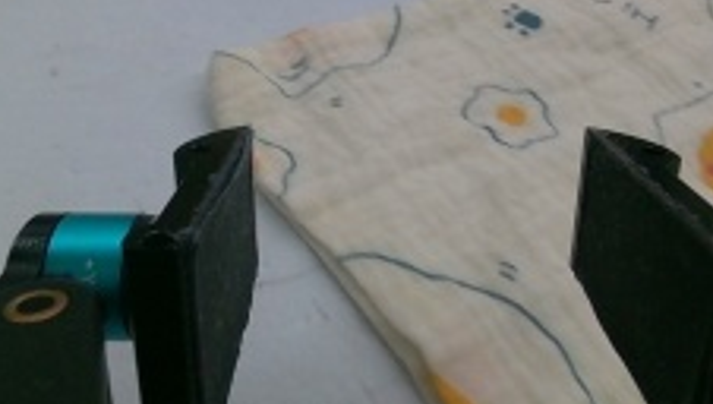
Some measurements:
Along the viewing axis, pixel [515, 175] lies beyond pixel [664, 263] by 11.9 centimeters.
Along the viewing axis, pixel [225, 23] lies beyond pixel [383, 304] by 5.7 centimeters.
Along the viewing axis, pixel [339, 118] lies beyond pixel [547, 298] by 2.9 centimeters.
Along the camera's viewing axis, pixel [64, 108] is 19.3 centimeters out.
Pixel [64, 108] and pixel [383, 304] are 10.6 centimeters apart.
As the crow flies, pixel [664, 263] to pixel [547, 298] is 9.7 centimeters.
